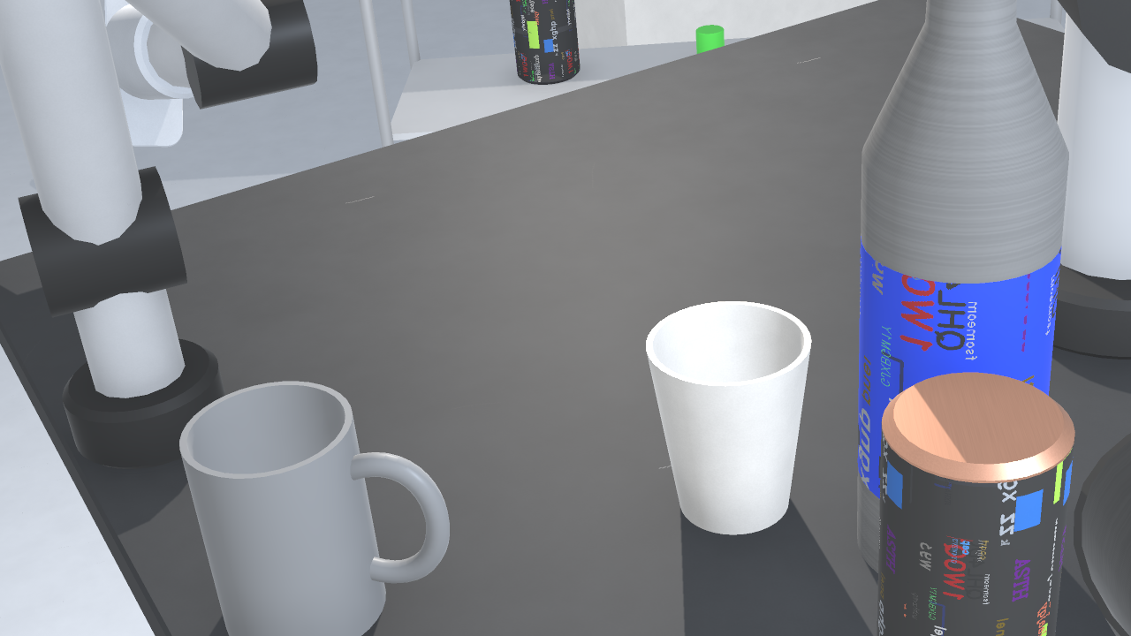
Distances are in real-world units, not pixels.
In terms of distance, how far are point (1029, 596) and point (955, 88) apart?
7.17 inches

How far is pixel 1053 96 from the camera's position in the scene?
1077mm

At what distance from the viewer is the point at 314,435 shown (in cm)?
65.0

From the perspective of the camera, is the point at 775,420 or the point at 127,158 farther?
the point at 127,158

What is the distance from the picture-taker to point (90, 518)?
1.839 meters

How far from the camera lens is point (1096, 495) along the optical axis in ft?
2.012

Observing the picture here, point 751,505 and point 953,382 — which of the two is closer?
point 953,382

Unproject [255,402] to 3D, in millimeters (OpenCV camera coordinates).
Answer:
(-133, 36, 642)

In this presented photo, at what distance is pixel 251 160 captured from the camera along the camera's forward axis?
278.2 cm

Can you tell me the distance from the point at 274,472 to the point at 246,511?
0.021 m

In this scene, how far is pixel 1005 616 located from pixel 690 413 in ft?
0.536

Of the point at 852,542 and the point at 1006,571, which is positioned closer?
the point at 1006,571

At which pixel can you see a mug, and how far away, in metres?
(299, 514), 0.594 metres

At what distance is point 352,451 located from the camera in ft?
2.004

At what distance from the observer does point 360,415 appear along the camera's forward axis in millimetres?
789

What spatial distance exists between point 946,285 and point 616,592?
200mm

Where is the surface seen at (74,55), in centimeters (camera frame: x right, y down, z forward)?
(-20.8, -11.2, 63.6)

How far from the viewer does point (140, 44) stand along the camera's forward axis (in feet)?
2.879
